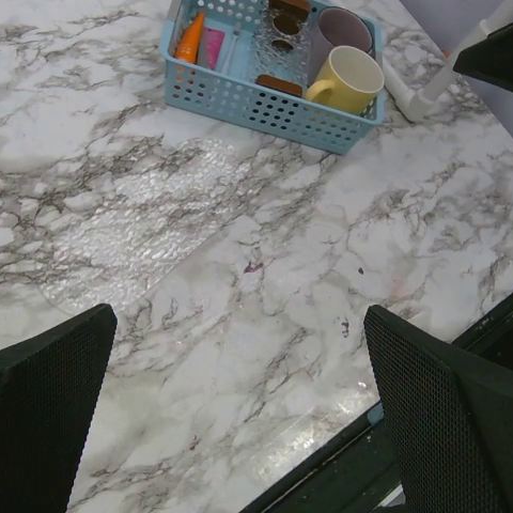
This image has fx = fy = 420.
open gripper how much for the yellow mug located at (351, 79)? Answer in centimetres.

7.6

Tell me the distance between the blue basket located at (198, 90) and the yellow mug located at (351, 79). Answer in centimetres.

20.4

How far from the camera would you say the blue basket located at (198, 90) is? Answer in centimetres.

52.7

